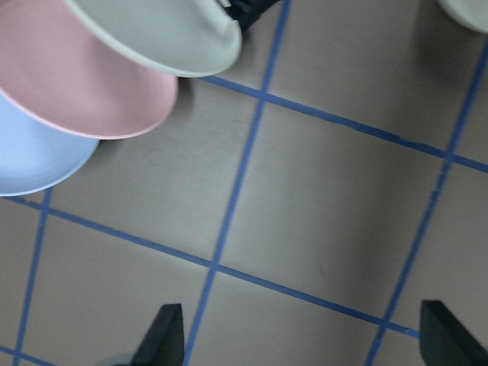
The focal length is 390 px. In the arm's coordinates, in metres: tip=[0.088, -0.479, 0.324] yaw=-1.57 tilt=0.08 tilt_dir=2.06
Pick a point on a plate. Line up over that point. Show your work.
Plate: at (62, 76)
Where the gripper would land: (299, 176)
Gap right in the picture ≈ -0.255 m
Gap up in the picture ≈ 0.125 m
Picture right, in the arm's axes = (cos(yaw), sin(yaw)) = (cos(-1.57), sin(-1.57)) = (0.001, -1.000)
Picture up, in the arm's axes = (-sin(yaw), cos(yaw)) = (1.000, 0.001)
Move = gap right × picture right + gap up × picture up = -0.255 × (0.001, -1.000) + 0.125 × (1.000, 0.001) = (0.125, 0.255) m
Goal = tip + move = (0.088, -0.479) + (0.125, 0.255) = (0.213, -0.224) m
Distance to move = √(0.125² + 0.255²) = 0.284 m
Lined up already (within 0.02 m)? 0.284 ≥ 0.02, so no
